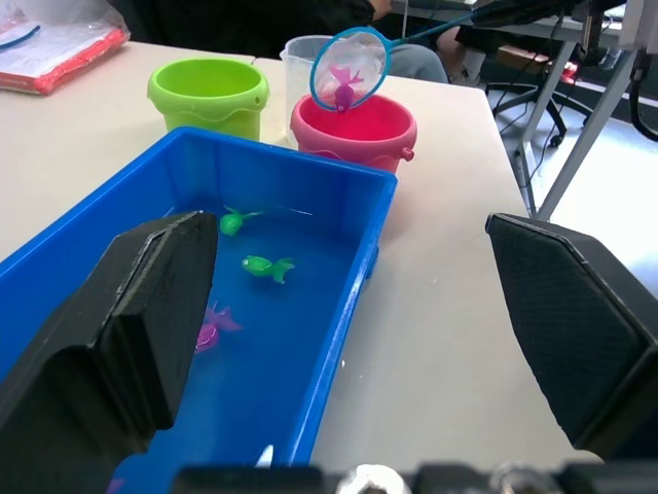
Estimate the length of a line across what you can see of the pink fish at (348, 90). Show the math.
Actual size ≈ 3.1 cm
Endpoints: (345, 67), (351, 104)
Size in the image = sqrt((351 - 345)^2 + (104 - 67)^2) = 37 px
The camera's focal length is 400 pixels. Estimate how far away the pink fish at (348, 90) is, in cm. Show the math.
Depth = focal length * actual size / size in the image = 400 * 3.1 / 37 = 33.5 cm
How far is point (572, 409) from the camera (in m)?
0.069
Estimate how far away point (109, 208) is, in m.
0.256
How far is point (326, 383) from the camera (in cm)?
17.7
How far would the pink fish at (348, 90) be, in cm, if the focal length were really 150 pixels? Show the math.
Depth = focal length * actual size / size in the image = 150 * 3.1 / 37 = 12.6 cm
